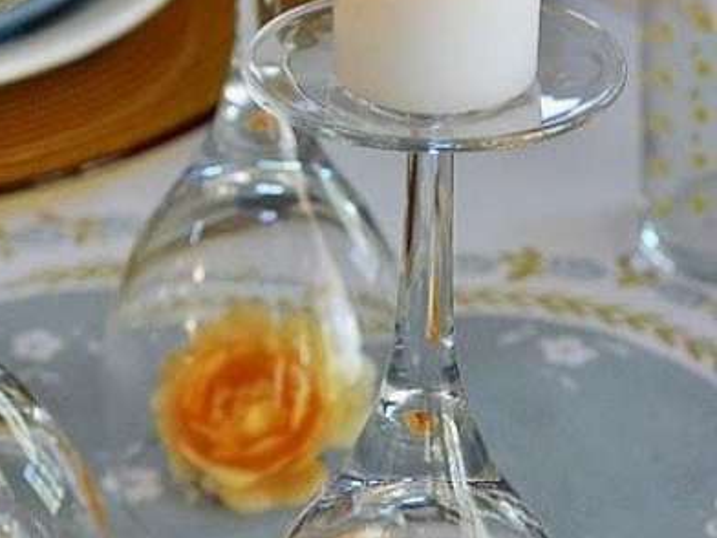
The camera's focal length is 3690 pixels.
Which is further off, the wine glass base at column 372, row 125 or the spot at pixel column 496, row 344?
spot at pixel column 496, row 344

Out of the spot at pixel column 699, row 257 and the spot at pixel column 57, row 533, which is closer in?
spot at pixel column 57, row 533

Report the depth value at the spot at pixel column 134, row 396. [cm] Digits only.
97.3

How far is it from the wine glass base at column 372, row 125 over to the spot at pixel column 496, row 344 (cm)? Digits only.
28.9

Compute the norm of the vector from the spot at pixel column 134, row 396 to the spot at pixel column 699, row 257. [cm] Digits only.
17.3

